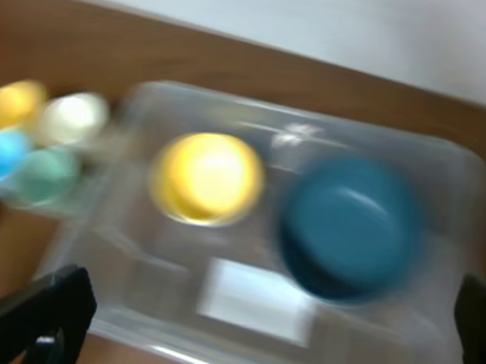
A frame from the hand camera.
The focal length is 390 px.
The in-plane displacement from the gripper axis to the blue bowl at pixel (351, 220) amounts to 9.7 cm right and 18.5 cm down.
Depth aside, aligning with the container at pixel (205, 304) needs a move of 8.1 cm left and 29.1 cm down.
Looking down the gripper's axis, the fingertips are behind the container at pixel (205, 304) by 28.8 cm.
